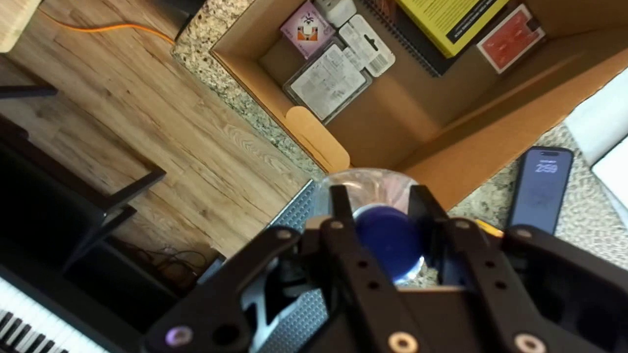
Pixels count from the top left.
* **the cardboard box at (491, 151) camera range (mm):** 449
* **the phone at (541, 189) camera distance (mm):** 539
* **viewer distance to the spiral notebook at (426, 63) (mm):** 607
* **the yellow book at (448, 25) depth (from camera) (mm):** 563
* **the spot at pixel (120, 233) z distance from camera (mm):** 1641
* **the small purple carton at (308, 31) depth from viewpoint (mm):** 548
* **the speckled counter at (483, 201) depth estimate (mm):** 567
* **the spot at pixel (84, 51) depth from viewpoint (mm):** 1429
